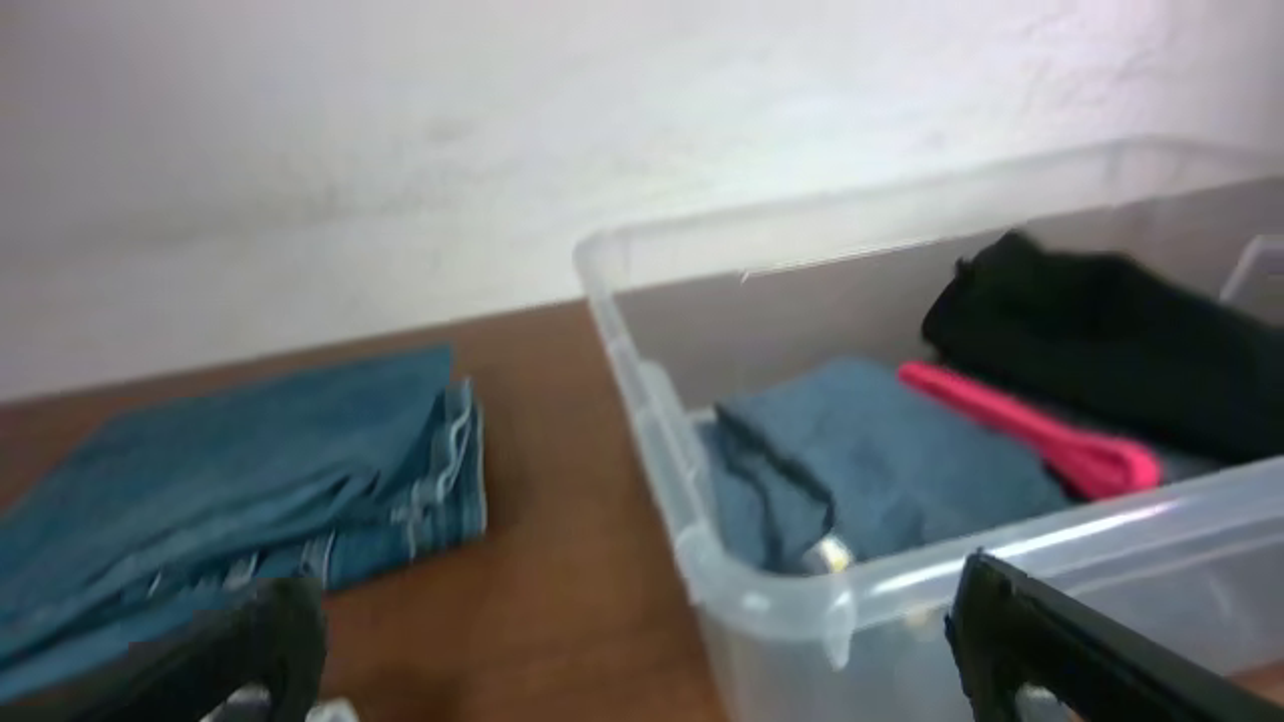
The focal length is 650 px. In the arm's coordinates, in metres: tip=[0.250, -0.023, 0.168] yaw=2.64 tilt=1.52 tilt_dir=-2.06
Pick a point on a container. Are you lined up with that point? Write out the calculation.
Container: at (805, 229)
Going straight down, the gripper lands: below the picture
Offset right in the picture ≈ 0.091 m
Offset up in the picture ≈ 0.315 m
Picture right, in the arm's axes = (cos(yaw), sin(yaw)) = (cos(2.64), sin(2.64)) = (-0.877, 0.481)
Picture up, in the arm's axes = (-sin(yaw), cos(yaw)) = (-0.481, -0.877)
Move = offset right × picture right + offset up × picture up = 0.091 × (-0.877, 0.481) + 0.315 × (-0.481, -0.877) = (-0.231, -0.232) m
New position = tip + move = (0.250, -0.023) + (-0.231, -0.232) = (0.019, -0.255) m
Length of the move = √((-0.231)² + (-0.232)²) = 0.327 m
Lined up (within 0.02 m)? 0.327 ≥ 0.02, so no
